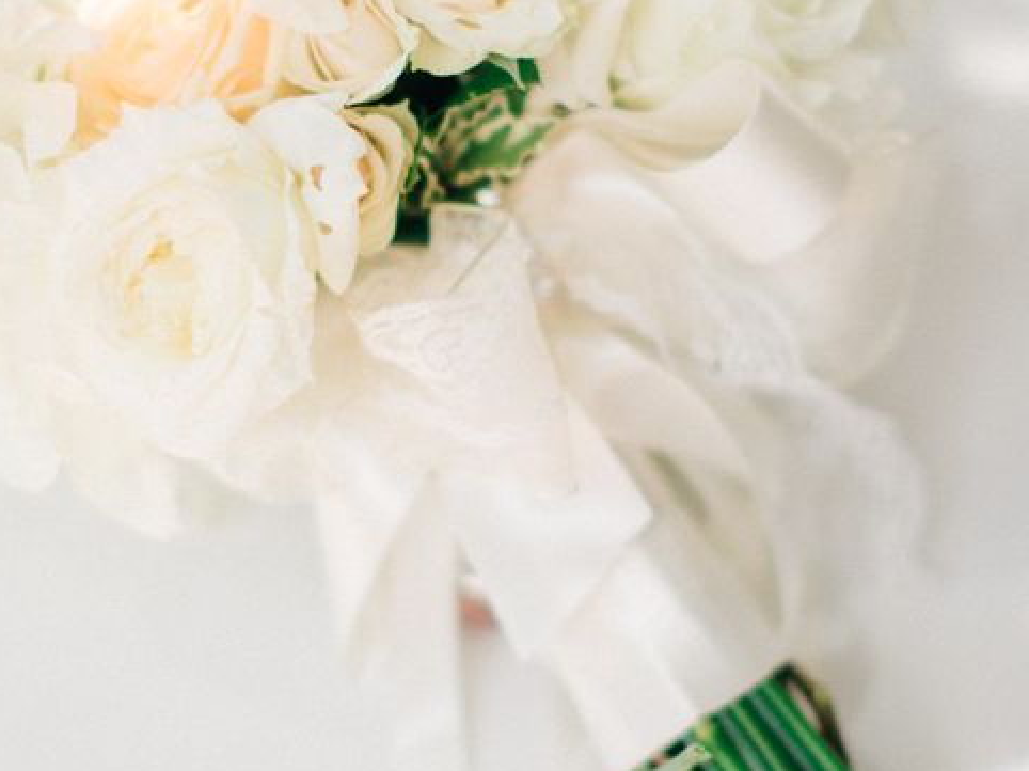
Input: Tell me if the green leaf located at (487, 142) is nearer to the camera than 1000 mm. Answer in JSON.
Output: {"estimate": true}
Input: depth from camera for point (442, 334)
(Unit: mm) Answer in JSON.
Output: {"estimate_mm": 598}
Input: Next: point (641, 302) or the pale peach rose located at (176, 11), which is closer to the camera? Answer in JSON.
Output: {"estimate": "pale peach rose located at (176, 11)"}
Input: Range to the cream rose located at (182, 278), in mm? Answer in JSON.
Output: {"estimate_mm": 566}
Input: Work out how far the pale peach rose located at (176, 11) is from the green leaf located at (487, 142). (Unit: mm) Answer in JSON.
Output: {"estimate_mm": 97}
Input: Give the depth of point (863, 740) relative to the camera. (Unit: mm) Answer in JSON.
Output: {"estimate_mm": 693}
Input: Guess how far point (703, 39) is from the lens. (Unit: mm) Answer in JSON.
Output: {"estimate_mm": 608}
